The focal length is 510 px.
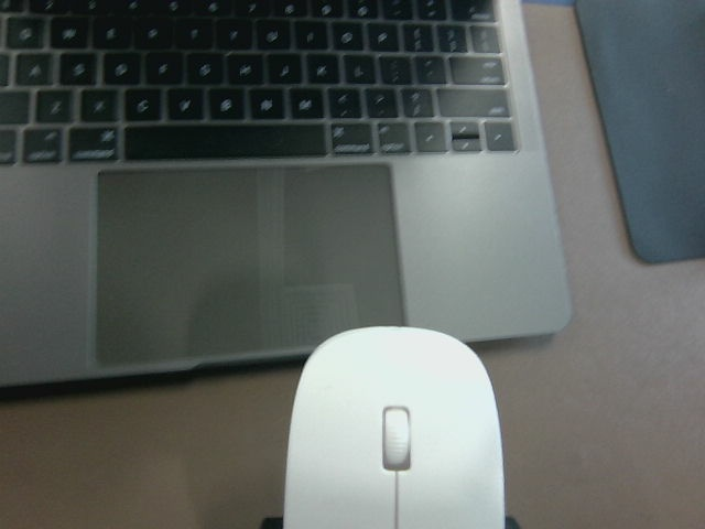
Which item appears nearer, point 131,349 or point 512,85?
point 131,349

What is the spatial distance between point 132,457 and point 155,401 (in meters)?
0.024

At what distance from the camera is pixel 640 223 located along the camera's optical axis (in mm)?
277

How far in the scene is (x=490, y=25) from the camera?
279mm

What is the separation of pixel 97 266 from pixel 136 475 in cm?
9.0

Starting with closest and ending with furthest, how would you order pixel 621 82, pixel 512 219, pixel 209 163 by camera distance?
pixel 209 163 → pixel 512 219 → pixel 621 82

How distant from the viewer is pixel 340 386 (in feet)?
0.426

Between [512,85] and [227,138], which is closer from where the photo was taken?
[227,138]

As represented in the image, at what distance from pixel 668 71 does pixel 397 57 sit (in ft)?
0.546

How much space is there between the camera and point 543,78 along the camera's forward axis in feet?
0.938

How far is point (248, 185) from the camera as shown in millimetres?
241

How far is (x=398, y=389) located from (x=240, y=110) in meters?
0.173

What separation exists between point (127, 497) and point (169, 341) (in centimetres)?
6.5

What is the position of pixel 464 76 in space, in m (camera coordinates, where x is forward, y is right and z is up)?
(0.271, 0.059, 0.101)

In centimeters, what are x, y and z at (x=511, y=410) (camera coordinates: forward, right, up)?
(24.4, 7.5, -6.8)

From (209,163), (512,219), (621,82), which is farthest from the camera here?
(621,82)

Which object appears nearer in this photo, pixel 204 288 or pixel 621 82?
pixel 204 288

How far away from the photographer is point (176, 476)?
0.213 meters

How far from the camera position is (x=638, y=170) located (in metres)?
0.284

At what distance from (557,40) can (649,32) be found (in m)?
0.060

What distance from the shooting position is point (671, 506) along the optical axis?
24.8 cm

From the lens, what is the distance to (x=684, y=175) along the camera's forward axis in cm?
28.8

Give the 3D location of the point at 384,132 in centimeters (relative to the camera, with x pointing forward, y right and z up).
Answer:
(25.8, 1.6, 6.8)
